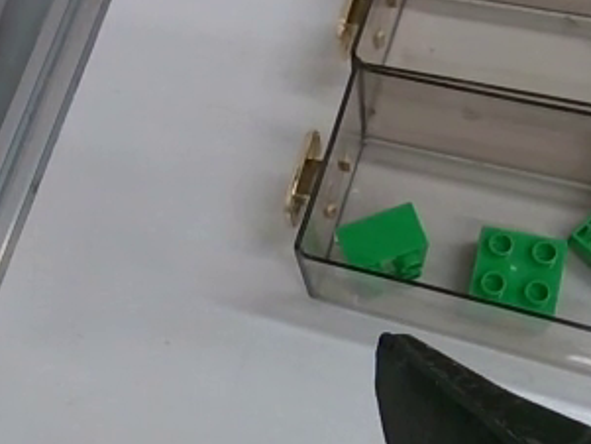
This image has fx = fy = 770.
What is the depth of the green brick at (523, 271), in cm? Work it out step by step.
Physical size ≈ 3.1 cm
Endpoints: (476, 261), (561, 279)
Size in the image = sqrt((561 - 476)^2 + (279 - 261)^2) = 87 px
Distance from the camera = focal length * physical size / size in the image = 770 * 3.1 / 87 = 27.4 cm
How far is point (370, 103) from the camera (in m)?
0.32
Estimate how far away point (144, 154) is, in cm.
36.8
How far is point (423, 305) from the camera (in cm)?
29.1
